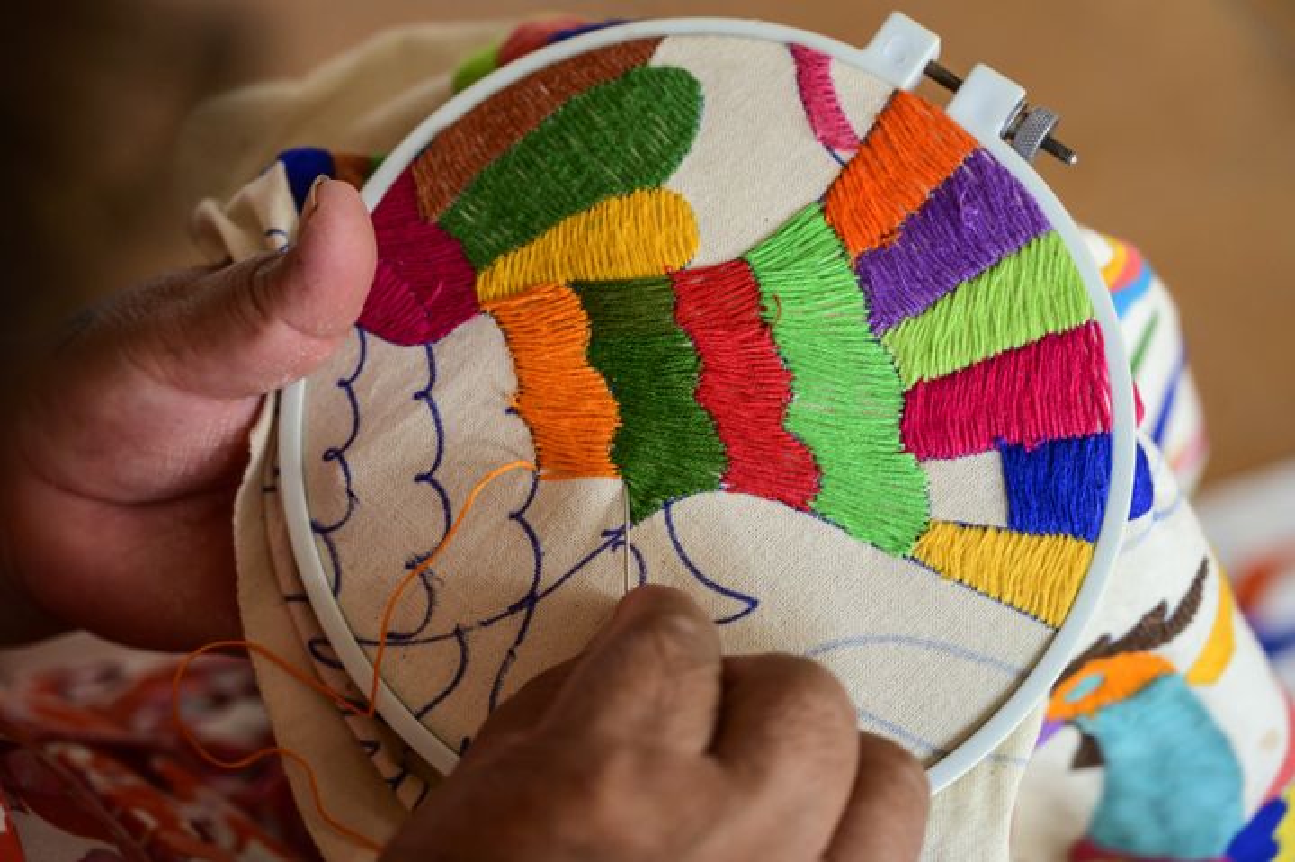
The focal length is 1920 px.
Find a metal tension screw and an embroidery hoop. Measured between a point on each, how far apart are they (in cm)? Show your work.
Metal tension screw: pixel (1020, 123), depth: about 38.6 cm
Embroidery hoop: pixel (898, 71), depth: about 38.6 cm
Gap across the image: about 2.7 cm
Depth gap = 38.6 - 38.6 = 0.0 cm
Total distance = sqrt(gap across the image^2 + depth gap^2) = sqrt(2.7^2 + 0.0^2) = 2.7 cm
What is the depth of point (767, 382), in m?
0.368
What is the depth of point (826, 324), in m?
0.369
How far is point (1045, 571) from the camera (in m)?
0.358
